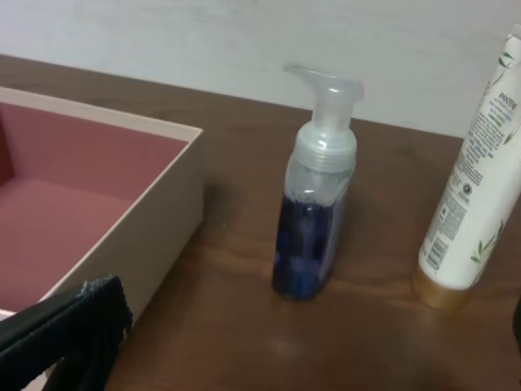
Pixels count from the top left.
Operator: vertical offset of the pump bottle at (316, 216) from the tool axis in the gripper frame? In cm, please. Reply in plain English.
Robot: In the end effector's frame, the vertical correction needed to align with the pump bottle at (316, 216) is 7.3 cm down.
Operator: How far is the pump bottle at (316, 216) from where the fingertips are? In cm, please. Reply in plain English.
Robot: The pump bottle at (316, 216) is located 17.7 cm from the end effector's fingertips.
